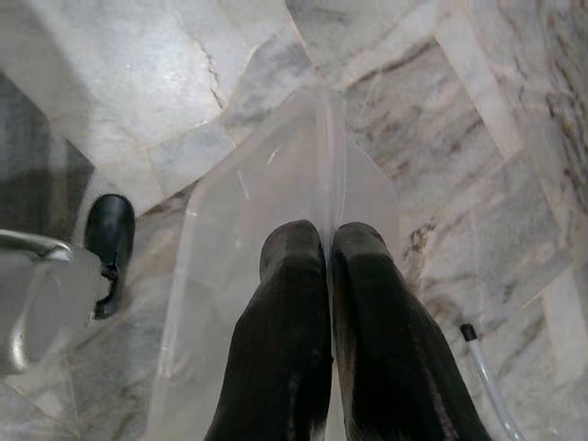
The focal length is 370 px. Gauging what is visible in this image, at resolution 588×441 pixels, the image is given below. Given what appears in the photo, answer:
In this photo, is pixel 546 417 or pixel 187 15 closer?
pixel 187 15

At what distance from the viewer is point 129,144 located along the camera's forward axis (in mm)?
595

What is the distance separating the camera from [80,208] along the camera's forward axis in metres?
0.584

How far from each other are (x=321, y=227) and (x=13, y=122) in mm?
640

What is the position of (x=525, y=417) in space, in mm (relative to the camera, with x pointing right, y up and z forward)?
(546, -473, 869)

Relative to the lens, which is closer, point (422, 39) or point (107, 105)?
point (107, 105)

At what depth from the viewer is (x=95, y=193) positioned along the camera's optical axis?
588mm

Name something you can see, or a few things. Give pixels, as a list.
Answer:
- clear plastic bag (241, 228)

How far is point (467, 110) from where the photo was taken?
78.0 cm

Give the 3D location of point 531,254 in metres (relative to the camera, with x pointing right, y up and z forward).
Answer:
(0.549, -0.088, 0.850)

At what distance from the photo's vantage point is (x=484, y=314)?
0.823m

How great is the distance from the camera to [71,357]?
58.8 cm

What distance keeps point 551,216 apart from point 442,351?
3.242 ft

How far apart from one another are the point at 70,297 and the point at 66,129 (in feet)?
1.171

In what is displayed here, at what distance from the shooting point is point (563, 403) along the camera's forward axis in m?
0.899

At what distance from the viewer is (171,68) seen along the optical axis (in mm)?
603

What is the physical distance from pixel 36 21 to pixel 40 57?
5.1 centimetres

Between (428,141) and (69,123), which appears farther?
(428,141)
